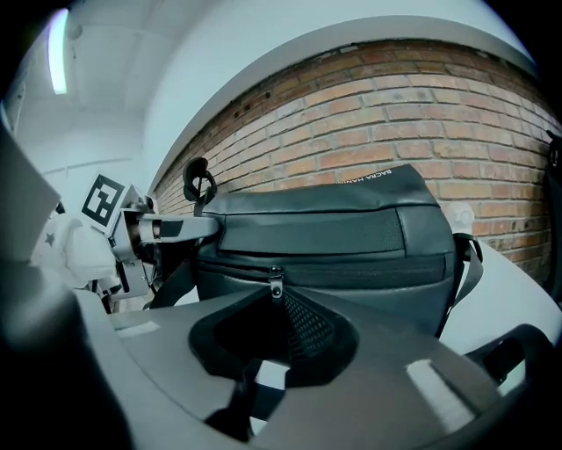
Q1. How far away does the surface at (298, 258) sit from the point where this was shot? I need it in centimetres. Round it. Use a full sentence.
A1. From the lens, the surface at (298, 258) is about 12 centimetres away.

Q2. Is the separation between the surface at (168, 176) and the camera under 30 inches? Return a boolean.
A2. false

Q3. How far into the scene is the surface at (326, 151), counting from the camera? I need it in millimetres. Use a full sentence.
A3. The camera sees the surface at (326, 151) at a depth of 381 millimetres.

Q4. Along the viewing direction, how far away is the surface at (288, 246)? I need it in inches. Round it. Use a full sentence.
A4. From the lens, the surface at (288, 246) is about 5 inches away.

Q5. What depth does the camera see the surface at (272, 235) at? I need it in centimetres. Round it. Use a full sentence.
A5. Seen from the camera, the surface at (272, 235) lies at a depth of 13 centimetres.

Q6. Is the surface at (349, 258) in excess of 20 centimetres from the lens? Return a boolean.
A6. false

